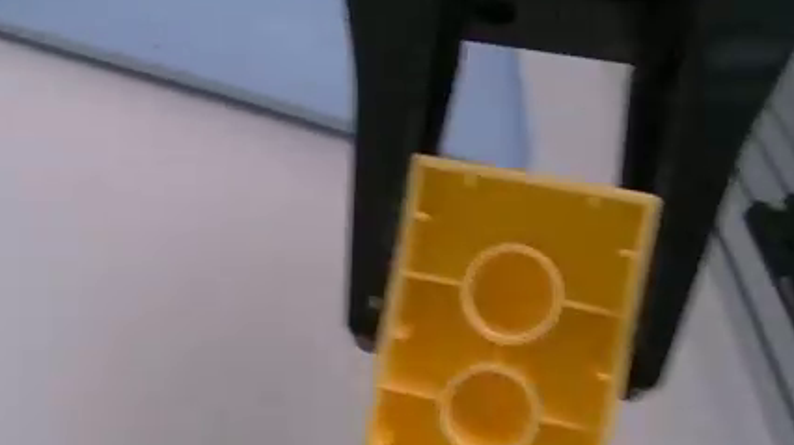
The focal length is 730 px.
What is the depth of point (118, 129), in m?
0.413
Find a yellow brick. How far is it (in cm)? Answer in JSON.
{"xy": [507, 352], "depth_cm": 9.8}
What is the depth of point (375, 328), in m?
0.100
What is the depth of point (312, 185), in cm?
43.1
